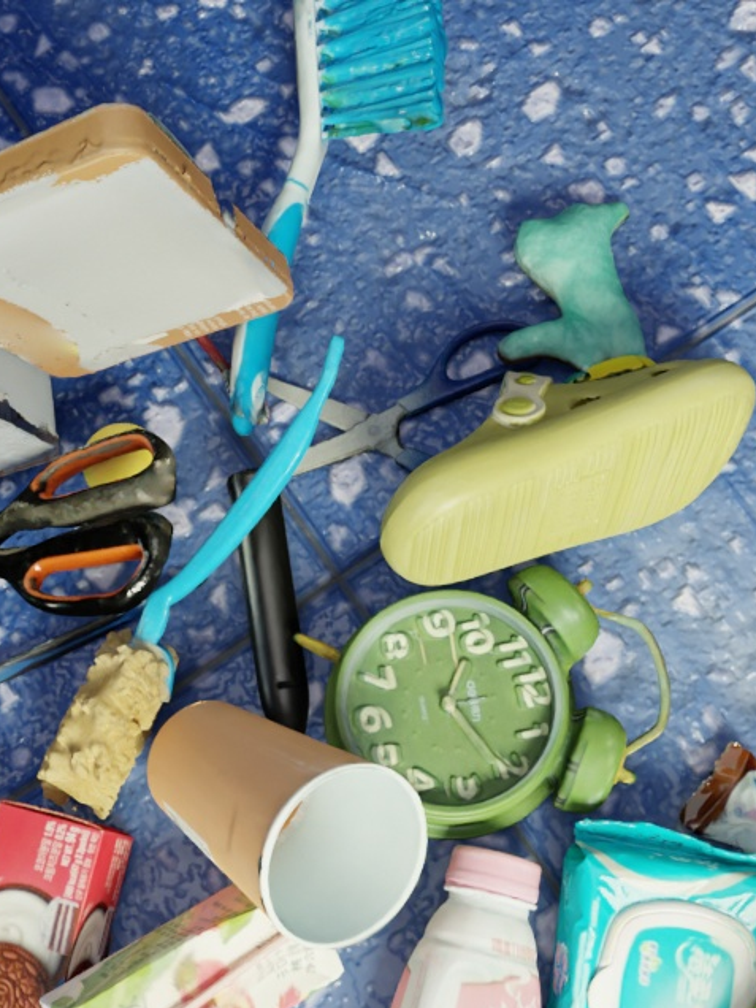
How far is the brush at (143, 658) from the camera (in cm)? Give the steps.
Edges: (334, 339), (78, 804)
Physical size across the view ~ 24.4 cm
Apparent size = sqrt((334 - 78)**2 + (804 - 339)**2) = 531 px
Focal length ~ 1450 px
Distance from the camera = focal length * physical size / apparent size = 1450 * 24.4 / 531 = 66.6 cm
